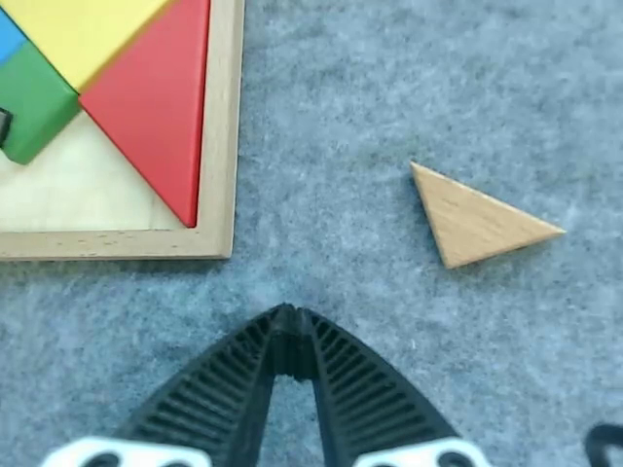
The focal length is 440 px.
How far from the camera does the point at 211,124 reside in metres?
0.150

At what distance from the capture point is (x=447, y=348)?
13.1 cm

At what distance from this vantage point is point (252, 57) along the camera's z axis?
0.524 feet

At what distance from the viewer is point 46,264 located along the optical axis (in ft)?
0.523

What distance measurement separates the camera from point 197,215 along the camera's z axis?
146mm

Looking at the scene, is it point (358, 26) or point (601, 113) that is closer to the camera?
point (601, 113)

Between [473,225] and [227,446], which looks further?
[473,225]

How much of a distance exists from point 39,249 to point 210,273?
0.205ft

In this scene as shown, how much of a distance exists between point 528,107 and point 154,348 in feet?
0.463

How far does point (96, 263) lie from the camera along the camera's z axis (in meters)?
0.156

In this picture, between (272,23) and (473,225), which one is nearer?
(473,225)

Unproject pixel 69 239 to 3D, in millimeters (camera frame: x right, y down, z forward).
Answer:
(-87, 2, 153)

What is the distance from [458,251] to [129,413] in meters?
0.115

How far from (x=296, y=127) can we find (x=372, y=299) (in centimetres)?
6.3

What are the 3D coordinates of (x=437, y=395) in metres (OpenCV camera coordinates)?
(0.034, 0.048, 0.130)

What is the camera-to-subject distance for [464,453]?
7.8 cm

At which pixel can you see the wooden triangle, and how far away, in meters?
(477, 223), 0.126 meters

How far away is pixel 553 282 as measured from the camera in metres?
0.128
